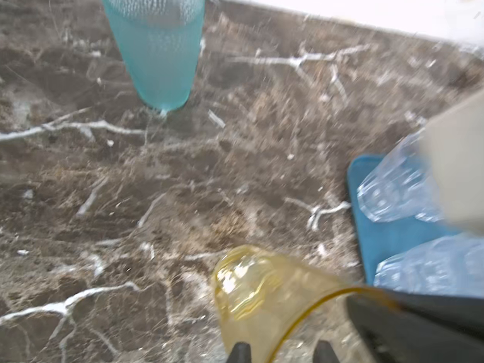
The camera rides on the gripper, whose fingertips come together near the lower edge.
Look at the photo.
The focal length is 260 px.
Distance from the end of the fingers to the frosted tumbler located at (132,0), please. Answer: 28.9 centimetres
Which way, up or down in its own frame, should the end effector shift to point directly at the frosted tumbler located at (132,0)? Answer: up
